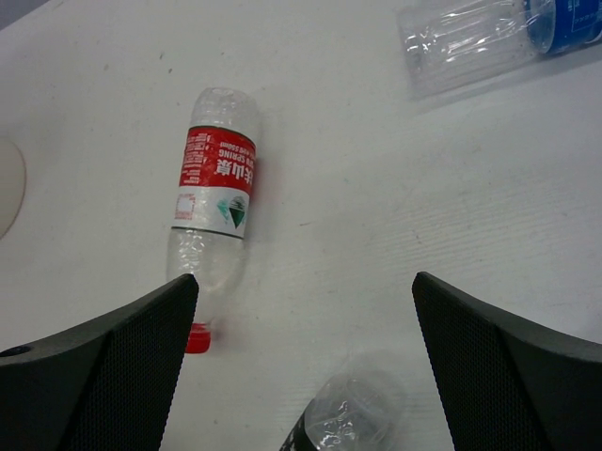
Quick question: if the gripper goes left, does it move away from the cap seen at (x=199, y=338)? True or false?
false
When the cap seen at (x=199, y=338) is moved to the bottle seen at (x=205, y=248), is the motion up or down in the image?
up
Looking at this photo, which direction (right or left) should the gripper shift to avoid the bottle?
right
